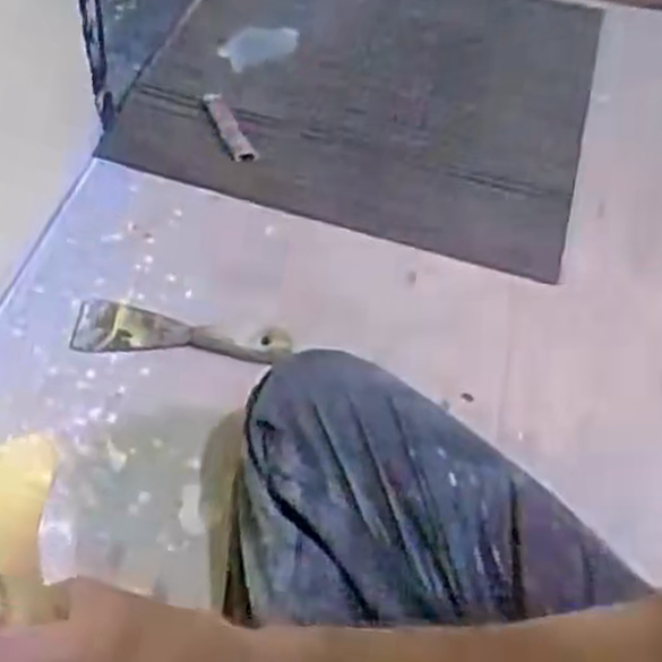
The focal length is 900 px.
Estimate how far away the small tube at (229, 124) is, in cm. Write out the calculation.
Edges: (206, 94), (247, 163)
Actual span parallel to the image plane ≈ 8.7 cm
Span in the image = √((247 − 206)² + (163 − 94)²) = 80 px
Distance from the camera = focal length × actual span ÷ span in the image = 900 × 8.7 ÷ 80 = 97.9 cm
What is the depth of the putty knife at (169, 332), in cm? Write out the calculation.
Edges: (72, 328), (291, 343)
Actual span parallel to the image plane ≈ 19.6 cm
Span in the image = √((291 − 72)² + (343 − 328)²) = 220 px
Distance from the camera = focal length × actual span ÷ span in the image = 900 × 19.6 ÷ 220 = 80.2 cm
